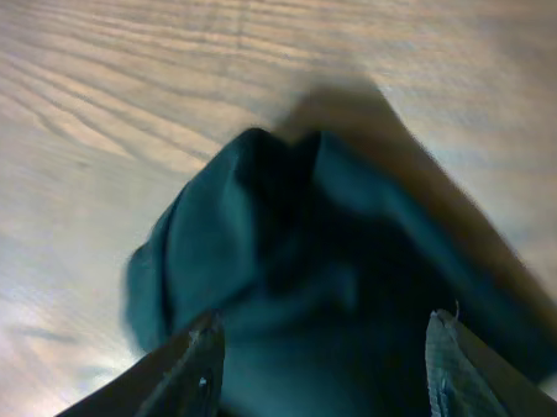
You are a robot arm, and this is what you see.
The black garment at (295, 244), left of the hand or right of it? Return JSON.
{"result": "left"}
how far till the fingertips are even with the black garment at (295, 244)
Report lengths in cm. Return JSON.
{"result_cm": 8.6}
